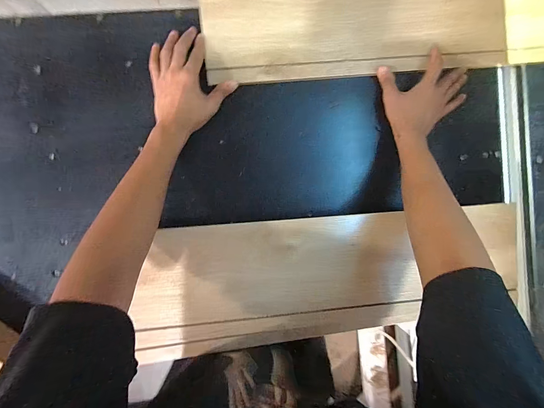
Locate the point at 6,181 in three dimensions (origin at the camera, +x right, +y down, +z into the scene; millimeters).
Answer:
(-423, -35, 445)

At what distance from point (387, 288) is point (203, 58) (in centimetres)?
48.3

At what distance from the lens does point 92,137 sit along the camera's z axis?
0.458m

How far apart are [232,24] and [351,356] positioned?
5.162ft

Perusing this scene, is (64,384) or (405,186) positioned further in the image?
(405,186)

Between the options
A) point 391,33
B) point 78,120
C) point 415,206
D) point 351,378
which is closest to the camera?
point 415,206

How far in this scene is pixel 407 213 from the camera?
1.366ft

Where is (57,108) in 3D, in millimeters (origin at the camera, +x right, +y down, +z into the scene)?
(-349, -156, 453)

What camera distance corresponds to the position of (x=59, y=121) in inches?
17.88

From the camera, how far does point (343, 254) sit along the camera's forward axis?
456 mm

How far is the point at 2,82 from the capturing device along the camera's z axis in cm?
43.9

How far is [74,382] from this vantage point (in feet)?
0.797

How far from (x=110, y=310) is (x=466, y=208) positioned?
0.565 meters

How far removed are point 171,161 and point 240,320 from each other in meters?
0.275

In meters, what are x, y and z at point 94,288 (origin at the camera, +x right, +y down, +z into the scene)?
(-0.192, 0.091, 0.301)

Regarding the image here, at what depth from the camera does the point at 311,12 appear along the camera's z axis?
1.545 feet

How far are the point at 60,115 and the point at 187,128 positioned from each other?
21.6 centimetres

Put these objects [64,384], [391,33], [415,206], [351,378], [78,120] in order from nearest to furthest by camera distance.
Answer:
[64,384], [415,206], [78,120], [391,33], [351,378]

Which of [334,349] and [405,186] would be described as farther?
[334,349]

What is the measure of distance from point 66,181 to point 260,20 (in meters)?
0.418

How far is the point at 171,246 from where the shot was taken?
16.50 inches

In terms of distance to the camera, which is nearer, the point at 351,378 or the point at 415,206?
the point at 415,206

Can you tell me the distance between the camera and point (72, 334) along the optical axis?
10.03 inches
